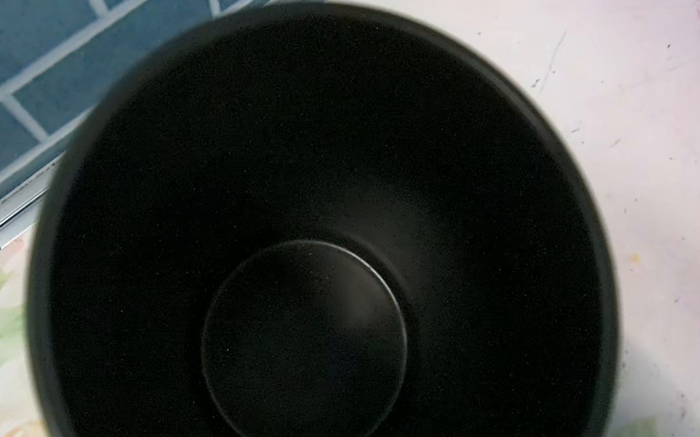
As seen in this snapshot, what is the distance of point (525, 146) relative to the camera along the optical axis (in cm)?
8.2

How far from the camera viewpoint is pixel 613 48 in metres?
0.25

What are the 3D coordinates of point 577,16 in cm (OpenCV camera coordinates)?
(11.7, -9.5, 25.6)

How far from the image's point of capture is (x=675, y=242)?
21.0 centimetres

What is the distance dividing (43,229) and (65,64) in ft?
0.75

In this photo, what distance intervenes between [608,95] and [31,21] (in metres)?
0.29

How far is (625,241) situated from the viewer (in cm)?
20.9

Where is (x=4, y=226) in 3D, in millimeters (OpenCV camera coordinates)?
(-180, 4, 220)

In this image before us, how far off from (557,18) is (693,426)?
19.2 cm

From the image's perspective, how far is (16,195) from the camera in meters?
0.25

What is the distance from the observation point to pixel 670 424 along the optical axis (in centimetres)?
17.8

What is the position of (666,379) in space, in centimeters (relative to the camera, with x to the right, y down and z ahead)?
(13.1, 6.3, 18.5)

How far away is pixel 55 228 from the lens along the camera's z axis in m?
0.06

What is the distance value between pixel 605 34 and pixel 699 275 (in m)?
0.12

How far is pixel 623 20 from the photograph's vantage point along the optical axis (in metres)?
0.26

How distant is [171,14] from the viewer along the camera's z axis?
0.28 metres
